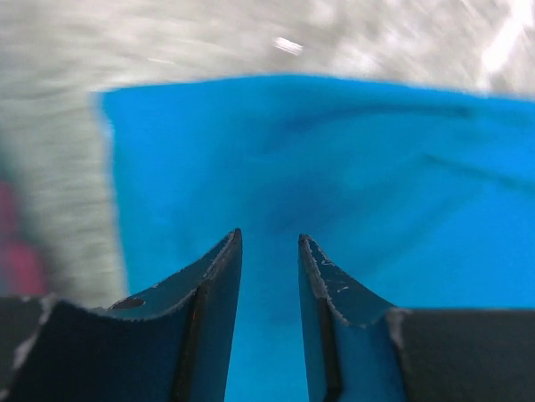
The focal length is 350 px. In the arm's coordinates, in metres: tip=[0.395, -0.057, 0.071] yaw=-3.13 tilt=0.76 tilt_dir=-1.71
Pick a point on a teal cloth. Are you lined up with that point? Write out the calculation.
Teal cloth: pixel (356, 161)
Where the gripper would land, going straight down: (261, 217)
Error right in the image ~ 0.055 m
Error up in the image ~ 0.033 m
Image right, in the arm's axes = (cos(yaw), sin(yaw)) = (cos(-3.13), sin(-3.13)) = (-1.000, -0.012)
Image up, in the arm's axes = (-sin(yaw), cos(yaw)) = (0.012, -1.000)
Move = error right * image right + error up * image up = 0.055 * (-1.000, -0.012) + 0.033 * (0.012, -1.000) = (-0.055, -0.034) m
New position = tip + move = (0.395, -0.057) + (-0.055, -0.034) = (0.340, -0.091) m
Distance to move = sqrt((-0.055)**2 + (-0.034)**2) = 0.065 m
Lined up (within 0.02 m)? 0.065 >= 0.02, so no
